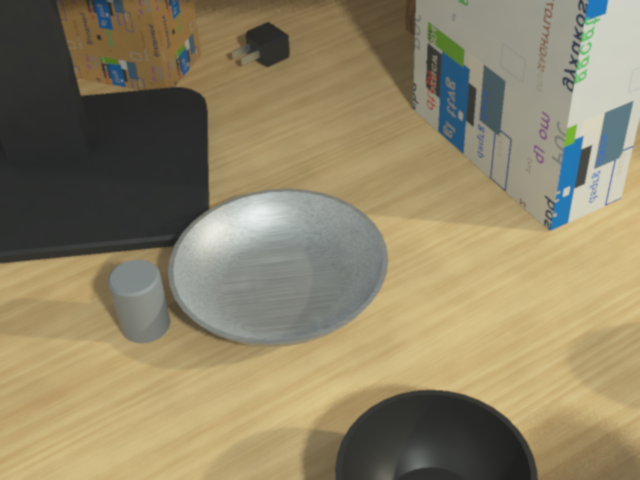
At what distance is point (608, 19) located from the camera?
508 mm

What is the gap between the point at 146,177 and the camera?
2.116ft

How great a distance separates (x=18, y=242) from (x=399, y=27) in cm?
36.3

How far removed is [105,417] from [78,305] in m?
0.09

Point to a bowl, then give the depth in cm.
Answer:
(278, 267), 58.5 cm

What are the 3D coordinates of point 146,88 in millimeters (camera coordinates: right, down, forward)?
(-134, -117, 734)

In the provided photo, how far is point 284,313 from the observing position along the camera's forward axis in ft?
1.83

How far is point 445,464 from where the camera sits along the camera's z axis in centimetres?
47.6

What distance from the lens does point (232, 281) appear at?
57.8 cm

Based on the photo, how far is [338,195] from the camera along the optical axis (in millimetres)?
638

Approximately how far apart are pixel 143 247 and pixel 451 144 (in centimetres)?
22.7

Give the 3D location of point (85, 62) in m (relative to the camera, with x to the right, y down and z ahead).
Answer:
(-0.182, -0.138, 0.739)

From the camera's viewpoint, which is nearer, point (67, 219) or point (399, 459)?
point (399, 459)

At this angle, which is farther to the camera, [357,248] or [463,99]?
[463,99]

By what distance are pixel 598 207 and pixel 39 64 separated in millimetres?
370

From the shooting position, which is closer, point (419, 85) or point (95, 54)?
point (419, 85)

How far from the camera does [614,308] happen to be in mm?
554

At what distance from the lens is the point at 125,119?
69.5cm
